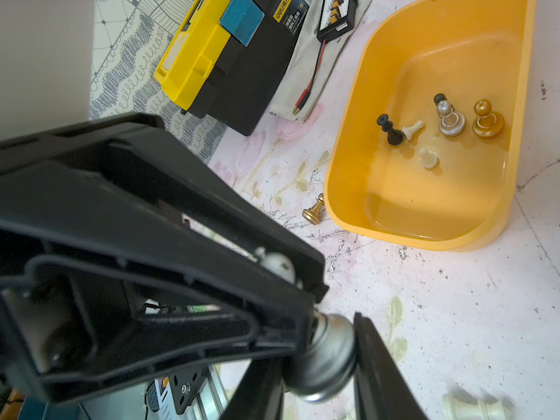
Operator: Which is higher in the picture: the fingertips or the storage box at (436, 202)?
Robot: the storage box at (436, 202)
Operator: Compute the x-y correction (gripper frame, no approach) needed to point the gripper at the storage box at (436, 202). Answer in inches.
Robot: right 4.6 inches, then down 2.0 inches
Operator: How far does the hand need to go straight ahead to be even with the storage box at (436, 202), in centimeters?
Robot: 16.7 centimeters
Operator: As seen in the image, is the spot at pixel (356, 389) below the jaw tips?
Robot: yes
